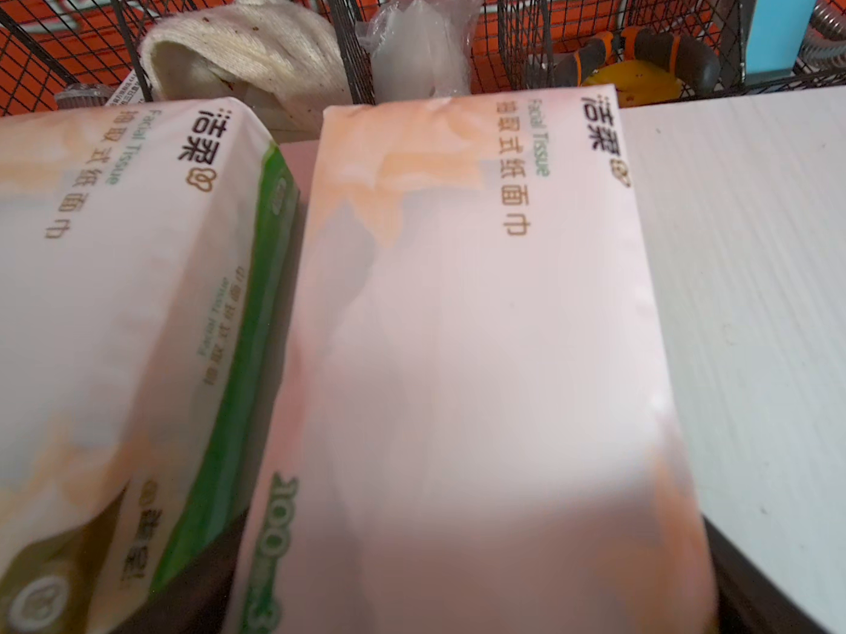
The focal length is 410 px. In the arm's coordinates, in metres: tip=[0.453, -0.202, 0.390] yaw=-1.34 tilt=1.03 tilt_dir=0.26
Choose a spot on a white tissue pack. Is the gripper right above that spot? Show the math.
White tissue pack: at (479, 255)
Spot straight below the gripper: (471, 508)
Gap right in the image ≈ 0.005 m
Gap up in the image ≈ 0.038 m
Image right, in the arm's axes = (cos(yaw), sin(yaw)) = (cos(-1.34), sin(-1.34)) = (0.229, -0.973)
Image up, in the arm's axes = (-sin(yaw), cos(yaw)) = (0.973, 0.229)
Move = gap right * image right + gap up * image up = 0.005 * (0.229, -0.973) + 0.038 * (0.973, 0.229) = (0.038, 0.004) m
New position = tip + move = (0.453, -0.202) + (0.038, 0.004) = (0.491, -0.198) m
Length of the move = sqrt(0.038^2 + 0.004^2) = 0.038 m
Lined up (within 0.02 m)? 0.038 >= 0.02, so no
